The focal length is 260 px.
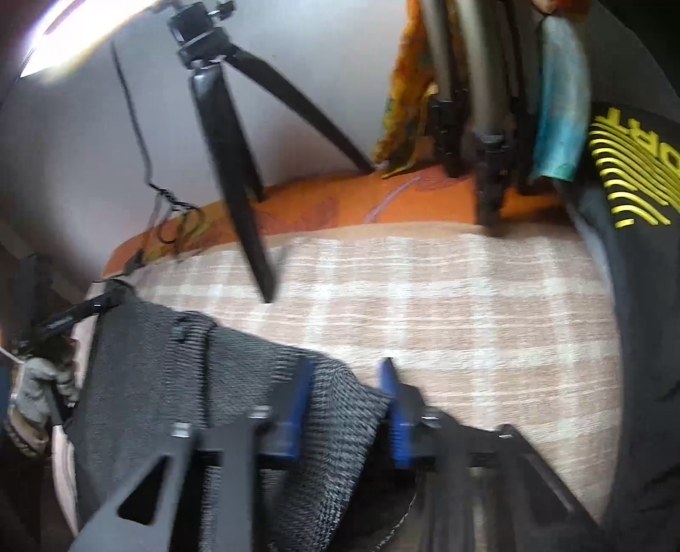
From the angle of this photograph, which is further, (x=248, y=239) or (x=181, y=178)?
(x=181, y=178)

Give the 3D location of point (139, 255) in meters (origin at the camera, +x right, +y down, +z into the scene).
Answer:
(-0.287, -0.054, 0.296)

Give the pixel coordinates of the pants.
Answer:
(170, 382)

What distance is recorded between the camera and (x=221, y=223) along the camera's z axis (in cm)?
25.4

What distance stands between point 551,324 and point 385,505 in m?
0.12

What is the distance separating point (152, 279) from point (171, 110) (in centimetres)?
18.9

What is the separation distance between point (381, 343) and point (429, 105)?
0.16 m

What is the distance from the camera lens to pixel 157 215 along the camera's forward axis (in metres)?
0.31

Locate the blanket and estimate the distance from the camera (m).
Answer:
(468, 306), 0.134 m

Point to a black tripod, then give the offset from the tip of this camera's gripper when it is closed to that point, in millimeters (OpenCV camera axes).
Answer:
(238, 170), offset (-65, -113, 15)

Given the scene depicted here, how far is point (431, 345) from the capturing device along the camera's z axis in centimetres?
13.1

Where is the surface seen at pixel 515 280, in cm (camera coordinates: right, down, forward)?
(9.8, -0.8, 13.0)

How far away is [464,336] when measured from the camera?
12.7cm

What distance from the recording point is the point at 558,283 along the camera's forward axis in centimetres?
11.9

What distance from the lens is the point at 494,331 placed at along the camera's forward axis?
122 millimetres

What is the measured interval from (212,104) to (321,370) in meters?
0.16

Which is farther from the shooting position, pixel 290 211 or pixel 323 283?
pixel 290 211

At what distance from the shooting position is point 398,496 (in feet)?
0.31

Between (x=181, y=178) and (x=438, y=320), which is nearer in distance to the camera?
(x=438, y=320)

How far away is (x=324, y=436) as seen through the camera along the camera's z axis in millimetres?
97
